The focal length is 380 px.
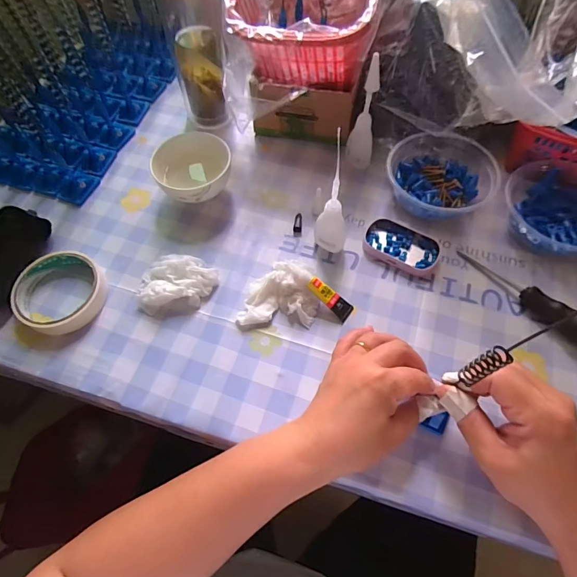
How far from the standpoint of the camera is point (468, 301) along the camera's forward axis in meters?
0.384

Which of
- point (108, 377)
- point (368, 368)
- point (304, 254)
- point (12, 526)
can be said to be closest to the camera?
point (368, 368)

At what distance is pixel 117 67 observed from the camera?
0.539m

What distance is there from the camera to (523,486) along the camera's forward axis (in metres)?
0.250

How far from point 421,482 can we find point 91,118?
0.561 metres

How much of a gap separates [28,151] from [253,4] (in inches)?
12.60

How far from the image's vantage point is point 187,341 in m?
0.366

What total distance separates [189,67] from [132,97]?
4.71 inches

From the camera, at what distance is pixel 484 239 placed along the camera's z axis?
0.420m

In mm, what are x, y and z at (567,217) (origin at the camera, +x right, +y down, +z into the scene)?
(292, -74, 404)

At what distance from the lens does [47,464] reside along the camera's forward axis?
0.815 metres

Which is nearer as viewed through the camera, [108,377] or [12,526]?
[108,377]

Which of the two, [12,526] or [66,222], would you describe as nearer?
[66,222]

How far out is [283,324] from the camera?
1.226 feet

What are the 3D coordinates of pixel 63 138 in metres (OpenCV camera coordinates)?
(-0.283, -0.188, 0.474)

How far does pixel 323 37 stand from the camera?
1.197 feet

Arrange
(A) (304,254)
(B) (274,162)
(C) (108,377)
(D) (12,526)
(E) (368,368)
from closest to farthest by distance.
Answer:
(E) (368,368) → (C) (108,377) → (A) (304,254) → (B) (274,162) → (D) (12,526)

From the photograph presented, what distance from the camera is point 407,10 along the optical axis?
0.393m

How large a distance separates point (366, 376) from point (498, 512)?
0.153m

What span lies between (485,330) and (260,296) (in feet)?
0.720

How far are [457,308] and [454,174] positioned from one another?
16.3 centimetres

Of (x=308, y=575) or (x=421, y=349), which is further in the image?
(x=308, y=575)

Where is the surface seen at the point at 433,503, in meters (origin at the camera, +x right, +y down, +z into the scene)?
(0.115, 0.170, 0.299)
